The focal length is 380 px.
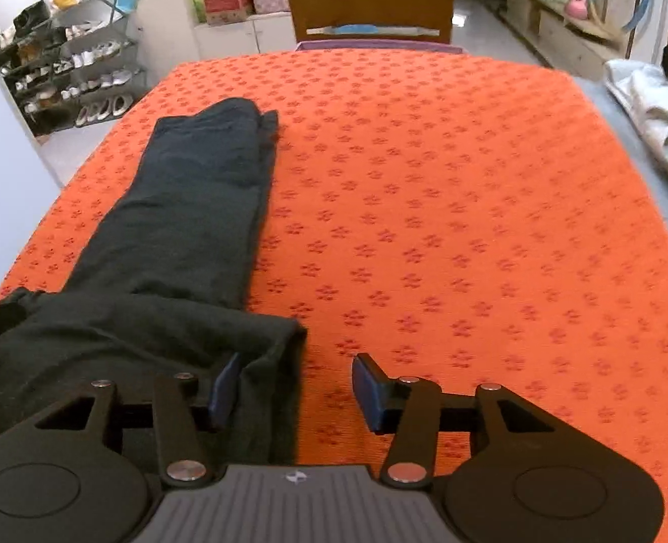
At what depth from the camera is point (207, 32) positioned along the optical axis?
1.824 metres

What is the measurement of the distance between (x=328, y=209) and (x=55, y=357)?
18.6 cm

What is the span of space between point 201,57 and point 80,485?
2483 mm

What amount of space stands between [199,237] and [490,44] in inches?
125.01

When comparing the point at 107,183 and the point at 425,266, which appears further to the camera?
the point at 107,183

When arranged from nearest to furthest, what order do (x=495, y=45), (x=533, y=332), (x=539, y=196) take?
(x=533, y=332) < (x=539, y=196) < (x=495, y=45)

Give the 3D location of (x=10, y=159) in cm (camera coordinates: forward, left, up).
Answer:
(98.7, 121.7, 43.8)

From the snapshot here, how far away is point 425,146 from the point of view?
28.7 centimetres

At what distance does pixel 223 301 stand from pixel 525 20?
4.068 meters

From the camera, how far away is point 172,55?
195.0cm

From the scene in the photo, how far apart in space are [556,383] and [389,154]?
0.203 meters

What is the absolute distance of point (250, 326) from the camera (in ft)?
0.493

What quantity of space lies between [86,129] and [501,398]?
2.837 metres

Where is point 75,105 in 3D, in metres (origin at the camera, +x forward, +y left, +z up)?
(2.074, 1.852, 1.235)

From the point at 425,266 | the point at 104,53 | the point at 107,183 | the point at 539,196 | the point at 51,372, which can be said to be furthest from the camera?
the point at 104,53

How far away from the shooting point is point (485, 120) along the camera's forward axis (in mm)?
312

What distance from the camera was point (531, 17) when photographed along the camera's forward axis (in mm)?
2618

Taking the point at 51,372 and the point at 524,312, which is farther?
the point at 524,312

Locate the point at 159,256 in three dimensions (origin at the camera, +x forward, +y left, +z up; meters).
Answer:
(0.212, 0.106, 0.010)

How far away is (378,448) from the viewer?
158 mm

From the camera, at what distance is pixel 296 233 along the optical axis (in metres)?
0.238

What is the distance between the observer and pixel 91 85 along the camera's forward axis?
194.8 centimetres
